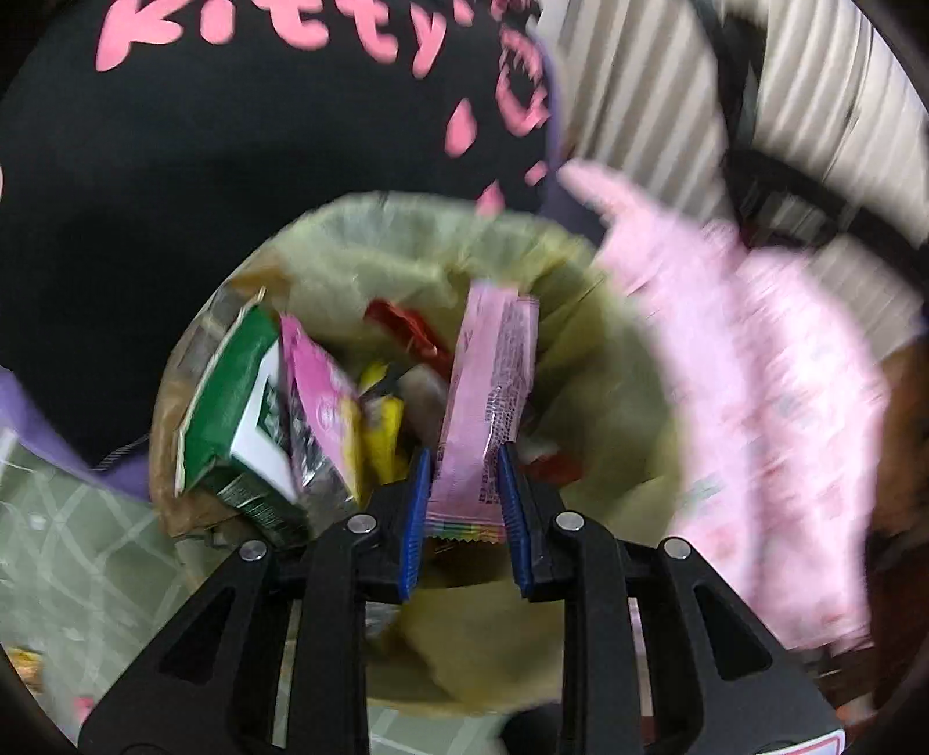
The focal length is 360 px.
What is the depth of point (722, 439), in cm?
57.0
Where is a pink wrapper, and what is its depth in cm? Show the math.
Location: (494, 352)
Opposite edges: (447, 406), (520, 419)
Span in the image = √((520 - 447)² + (419 - 406)²) = 74 px
Real span ≈ 2.7 cm
Distance = focal length · real span / span in the image = 360 · 2.7 / 74 = 13.1 cm
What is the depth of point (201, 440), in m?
0.089
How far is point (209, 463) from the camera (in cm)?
8.5
